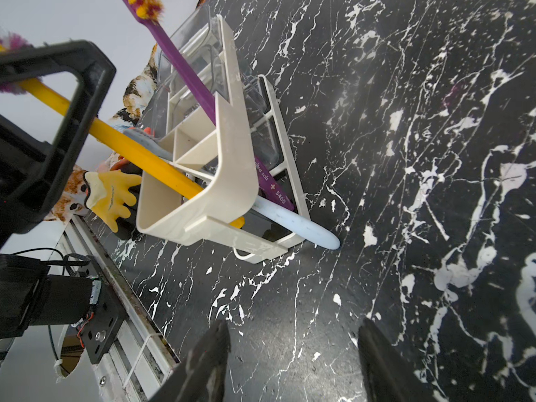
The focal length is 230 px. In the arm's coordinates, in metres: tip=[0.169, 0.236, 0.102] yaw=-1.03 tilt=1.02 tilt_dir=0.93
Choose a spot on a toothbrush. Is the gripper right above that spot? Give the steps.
Toothbrush: at (144, 5)
Where the gripper would land: (359, 325)
Error right in the picture: about -0.042 m
Error up in the picture: about 0.132 m
Picture right, in the arm's axes = (cos(yaw), sin(yaw)) = (cos(-1.03), sin(-1.03)) = (0.515, -0.857)
Picture up, in the arm's axes = (-sin(yaw), cos(yaw)) = (0.857, 0.515)
Move = error right * picture right + error up * picture up = -0.042 * (0.515, -0.857) + 0.132 * (0.857, 0.515) = (0.091, 0.104) m
New position = tip + move = (0.169, 0.236) + (0.091, 0.104) = (0.260, 0.340) m
Length of the move = sqrt(0.091^2 + 0.104^2) = 0.138 m
Lined up (within 0.02 m)? 0.138 >= 0.02, so no
